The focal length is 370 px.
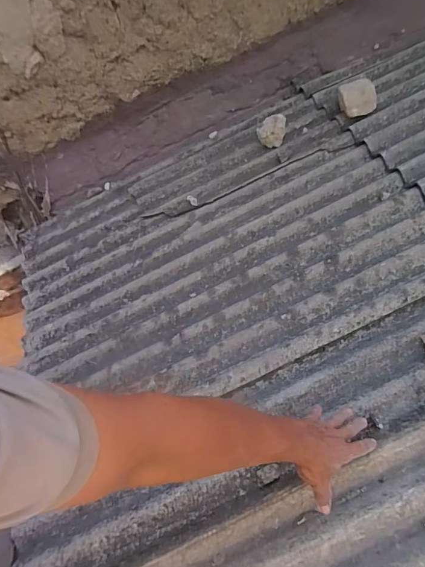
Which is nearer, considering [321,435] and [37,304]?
[321,435]

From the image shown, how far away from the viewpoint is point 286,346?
714mm

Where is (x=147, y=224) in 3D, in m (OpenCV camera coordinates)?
(-0.189, -0.174, 1.130)

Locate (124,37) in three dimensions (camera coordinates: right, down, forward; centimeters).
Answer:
(-26.7, -76.1, 119.6)

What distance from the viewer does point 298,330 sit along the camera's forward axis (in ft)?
2.433

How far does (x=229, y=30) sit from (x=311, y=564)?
146.7cm

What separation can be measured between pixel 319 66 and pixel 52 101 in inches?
36.01

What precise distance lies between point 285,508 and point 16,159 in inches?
52.15

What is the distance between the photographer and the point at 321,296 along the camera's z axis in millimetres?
760

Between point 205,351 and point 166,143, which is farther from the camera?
point 166,143

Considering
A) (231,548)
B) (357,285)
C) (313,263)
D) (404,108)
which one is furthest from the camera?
(404,108)

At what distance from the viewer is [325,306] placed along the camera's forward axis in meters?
0.747

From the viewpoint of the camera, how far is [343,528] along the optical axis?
515mm

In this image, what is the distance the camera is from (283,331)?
0.750m

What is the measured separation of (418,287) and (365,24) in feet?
3.965

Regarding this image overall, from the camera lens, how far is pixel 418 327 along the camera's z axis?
0.649 metres

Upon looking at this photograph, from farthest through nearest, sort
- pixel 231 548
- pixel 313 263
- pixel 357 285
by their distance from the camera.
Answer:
pixel 313 263
pixel 357 285
pixel 231 548

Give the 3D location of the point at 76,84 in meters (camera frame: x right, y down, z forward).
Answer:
(-0.425, -0.628, 1.231)

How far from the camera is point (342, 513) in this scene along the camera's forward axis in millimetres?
536

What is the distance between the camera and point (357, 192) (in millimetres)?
908

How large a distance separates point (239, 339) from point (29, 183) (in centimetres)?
100.5

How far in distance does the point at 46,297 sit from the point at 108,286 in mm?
212

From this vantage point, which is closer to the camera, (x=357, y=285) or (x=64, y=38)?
(x=357, y=285)
